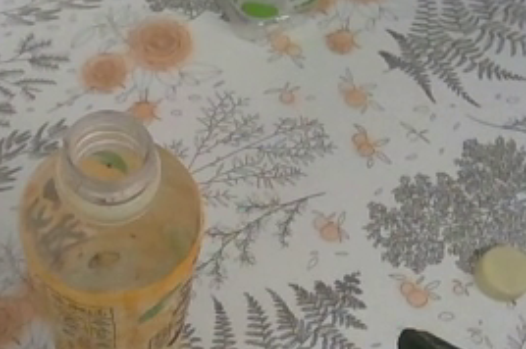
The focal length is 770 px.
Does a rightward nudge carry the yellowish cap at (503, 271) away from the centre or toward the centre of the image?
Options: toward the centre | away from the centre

away from the centre

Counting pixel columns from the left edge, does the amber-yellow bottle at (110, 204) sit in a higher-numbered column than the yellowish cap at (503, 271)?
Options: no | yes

no

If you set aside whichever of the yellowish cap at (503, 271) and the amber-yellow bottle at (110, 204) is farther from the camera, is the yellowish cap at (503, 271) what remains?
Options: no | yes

no

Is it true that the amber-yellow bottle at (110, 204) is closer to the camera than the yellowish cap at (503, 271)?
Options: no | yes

yes

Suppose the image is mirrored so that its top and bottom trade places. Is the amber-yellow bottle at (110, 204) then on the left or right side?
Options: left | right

left

